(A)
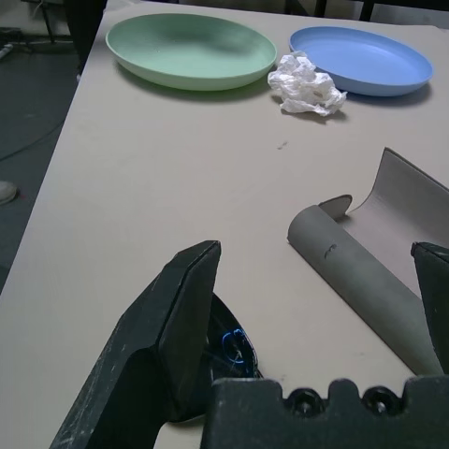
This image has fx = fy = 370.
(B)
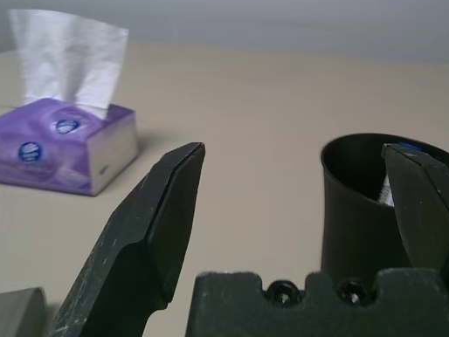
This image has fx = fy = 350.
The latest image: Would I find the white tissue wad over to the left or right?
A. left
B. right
A.
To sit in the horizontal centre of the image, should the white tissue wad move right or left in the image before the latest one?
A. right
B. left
B.
